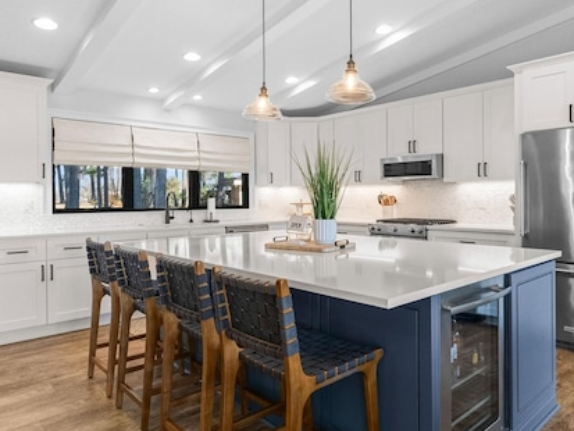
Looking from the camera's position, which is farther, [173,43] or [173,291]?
[173,43]

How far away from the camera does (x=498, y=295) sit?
188cm

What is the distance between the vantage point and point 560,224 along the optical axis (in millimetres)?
3338

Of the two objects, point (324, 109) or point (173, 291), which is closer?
point (173, 291)

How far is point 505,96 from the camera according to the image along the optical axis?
4.27m

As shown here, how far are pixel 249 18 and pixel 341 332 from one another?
2.81 m

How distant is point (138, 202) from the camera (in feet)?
18.1

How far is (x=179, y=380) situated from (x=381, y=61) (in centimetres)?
381

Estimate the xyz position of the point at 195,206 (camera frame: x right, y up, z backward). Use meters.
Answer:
(-1.19, 0.13, -5.97)

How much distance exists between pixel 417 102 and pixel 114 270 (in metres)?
3.88

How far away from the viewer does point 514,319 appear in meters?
2.02

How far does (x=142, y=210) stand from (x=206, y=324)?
3.91 m

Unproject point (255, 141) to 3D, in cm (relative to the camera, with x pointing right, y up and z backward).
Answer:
(-44, 109, -640)

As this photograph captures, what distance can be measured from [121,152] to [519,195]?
428 centimetres

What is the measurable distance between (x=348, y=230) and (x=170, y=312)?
3.75 m

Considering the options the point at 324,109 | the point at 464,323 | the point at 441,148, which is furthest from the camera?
the point at 324,109

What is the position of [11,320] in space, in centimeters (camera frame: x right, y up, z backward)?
(-237, -90, -410)

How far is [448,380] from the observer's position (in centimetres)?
169

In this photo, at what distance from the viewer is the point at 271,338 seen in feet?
5.20

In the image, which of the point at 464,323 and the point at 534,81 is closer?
the point at 464,323

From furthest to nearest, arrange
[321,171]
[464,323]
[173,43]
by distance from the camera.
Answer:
[173,43]
[321,171]
[464,323]

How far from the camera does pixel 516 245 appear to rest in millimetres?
3747

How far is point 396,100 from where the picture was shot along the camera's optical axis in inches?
220
